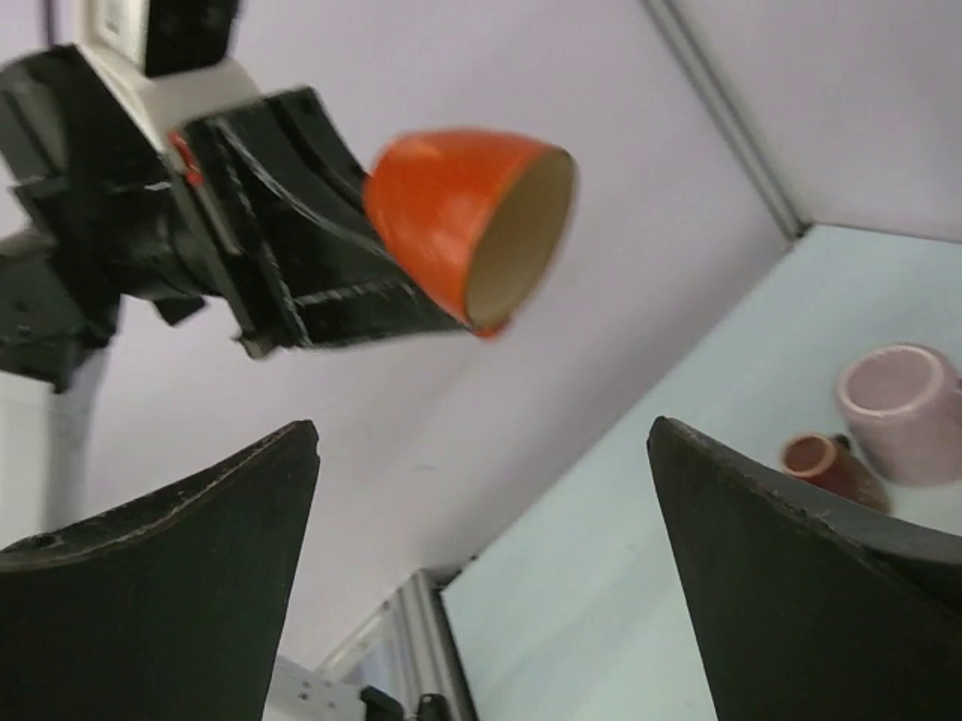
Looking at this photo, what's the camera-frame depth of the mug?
About 174 millimeters.
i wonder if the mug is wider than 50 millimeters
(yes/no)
Yes.
